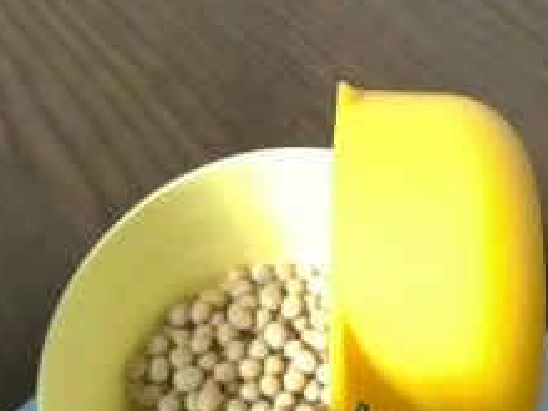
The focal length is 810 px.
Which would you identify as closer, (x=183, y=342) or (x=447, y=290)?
(x=447, y=290)

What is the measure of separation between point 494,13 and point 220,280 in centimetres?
18.8

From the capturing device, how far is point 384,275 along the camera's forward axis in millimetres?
100

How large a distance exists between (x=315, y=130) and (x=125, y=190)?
0.083 meters

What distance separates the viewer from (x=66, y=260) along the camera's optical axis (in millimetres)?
327

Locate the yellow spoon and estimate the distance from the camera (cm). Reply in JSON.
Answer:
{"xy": [437, 275], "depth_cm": 10.0}

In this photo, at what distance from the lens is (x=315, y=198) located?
23.1 centimetres

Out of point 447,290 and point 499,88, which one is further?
point 499,88

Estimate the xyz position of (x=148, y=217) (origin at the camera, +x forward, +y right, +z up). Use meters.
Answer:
(0.231, -0.035, -0.004)

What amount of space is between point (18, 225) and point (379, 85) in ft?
0.532

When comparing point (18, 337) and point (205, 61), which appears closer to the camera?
point (18, 337)

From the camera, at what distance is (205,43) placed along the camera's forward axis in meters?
0.378

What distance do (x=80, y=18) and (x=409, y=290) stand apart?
0.340 metres

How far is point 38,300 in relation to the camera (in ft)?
1.048

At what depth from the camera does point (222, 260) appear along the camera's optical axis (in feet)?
0.810

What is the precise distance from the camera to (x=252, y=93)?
0.356 meters

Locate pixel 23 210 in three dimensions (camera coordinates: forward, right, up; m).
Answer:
(0.345, -0.104, -0.002)

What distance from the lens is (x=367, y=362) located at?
99 millimetres
